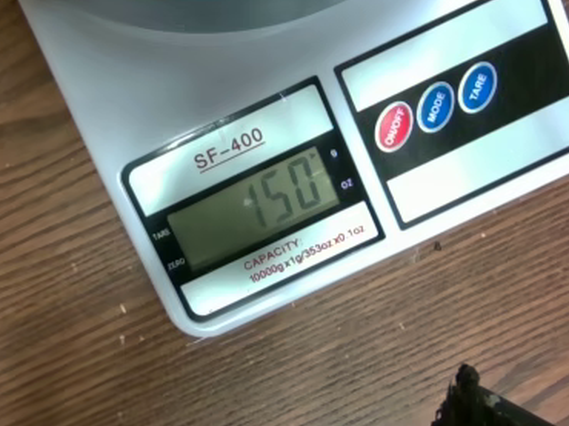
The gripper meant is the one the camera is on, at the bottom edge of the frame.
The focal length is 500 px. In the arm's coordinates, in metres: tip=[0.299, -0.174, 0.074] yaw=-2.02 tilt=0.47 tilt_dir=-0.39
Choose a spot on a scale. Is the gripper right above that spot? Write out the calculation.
Scale: at (302, 142)
Spot straight below the gripper: (217, 337)
Error right in the picture ≈ 0.026 m
Error up in the picture ≈ 0.063 m
Picture right, in the arm's axes = (cos(yaw), sin(yaw)) = (cos(-2.02), sin(-2.02)) = (-0.434, -0.901)
Picture up, in the arm's axes = (-sin(yaw), cos(yaw)) = (0.901, -0.434)
Move = error right * picture right + error up * picture up = 0.026 * (-0.434, -0.901) + 0.063 * (0.901, -0.434) = (0.045, -0.051) m
Goal = tip + move = (0.299, -0.174) + (0.045, -0.051) = (0.344, -0.225) m
Distance to move = sqrt(0.045^2 + (-0.051)^2) = 0.068 m
Lined up (within 0.02 m)? 0.068 >= 0.02, so no
